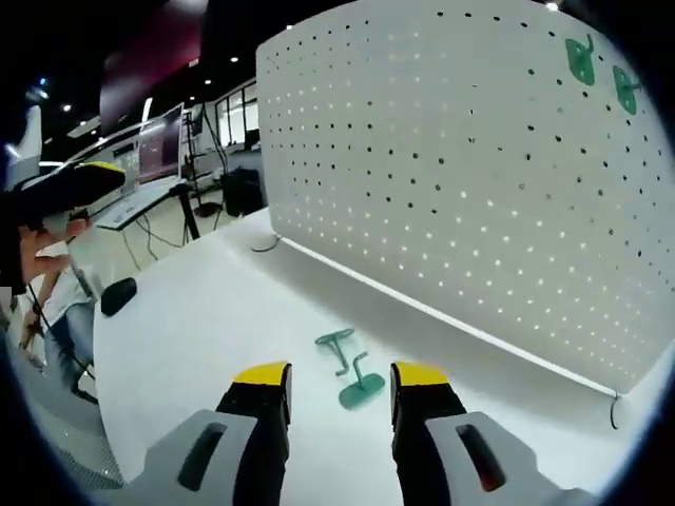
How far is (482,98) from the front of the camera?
4.53 inches

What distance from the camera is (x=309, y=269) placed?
339mm

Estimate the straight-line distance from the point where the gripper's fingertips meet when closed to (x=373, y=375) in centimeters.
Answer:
8.5

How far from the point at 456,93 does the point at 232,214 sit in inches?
109.05

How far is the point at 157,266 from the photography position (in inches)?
13.98

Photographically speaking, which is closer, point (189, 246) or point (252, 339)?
point (252, 339)

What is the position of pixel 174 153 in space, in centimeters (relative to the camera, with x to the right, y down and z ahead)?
(-47.8, -31.1, 45.3)

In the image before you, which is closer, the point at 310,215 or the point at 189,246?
the point at 310,215

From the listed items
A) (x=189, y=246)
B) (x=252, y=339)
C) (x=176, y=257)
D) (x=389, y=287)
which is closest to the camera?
(x=252, y=339)

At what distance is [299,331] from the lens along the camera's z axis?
244mm

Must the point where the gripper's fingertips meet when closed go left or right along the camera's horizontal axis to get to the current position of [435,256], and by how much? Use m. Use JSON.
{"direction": "right", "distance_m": 0.088}

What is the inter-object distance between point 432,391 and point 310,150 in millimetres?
284

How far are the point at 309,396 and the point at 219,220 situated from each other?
9.174 feet

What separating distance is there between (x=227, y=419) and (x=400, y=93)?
0.250m

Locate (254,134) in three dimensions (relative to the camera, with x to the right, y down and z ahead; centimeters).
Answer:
(-105.8, -156.5, 228.2)

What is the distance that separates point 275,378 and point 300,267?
26.8 centimetres

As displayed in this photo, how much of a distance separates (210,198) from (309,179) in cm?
380.3

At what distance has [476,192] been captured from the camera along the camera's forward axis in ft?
0.532

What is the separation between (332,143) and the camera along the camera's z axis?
23.7 centimetres

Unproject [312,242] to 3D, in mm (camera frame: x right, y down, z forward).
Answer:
(-44, -29, 352)

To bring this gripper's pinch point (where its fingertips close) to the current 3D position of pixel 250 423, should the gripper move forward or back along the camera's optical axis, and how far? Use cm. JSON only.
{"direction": "back", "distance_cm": 7.6}

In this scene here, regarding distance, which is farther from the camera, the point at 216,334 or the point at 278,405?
the point at 216,334

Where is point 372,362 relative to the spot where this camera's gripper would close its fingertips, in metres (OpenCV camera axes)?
(0.021, 0.047, 0.081)

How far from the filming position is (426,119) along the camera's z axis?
0.519 ft

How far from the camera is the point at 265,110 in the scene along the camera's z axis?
0.280 m

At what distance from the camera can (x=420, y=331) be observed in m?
0.237

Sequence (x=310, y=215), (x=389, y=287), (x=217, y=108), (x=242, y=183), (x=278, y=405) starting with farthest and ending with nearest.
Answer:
(x=217, y=108) > (x=242, y=183) > (x=310, y=215) > (x=389, y=287) > (x=278, y=405)
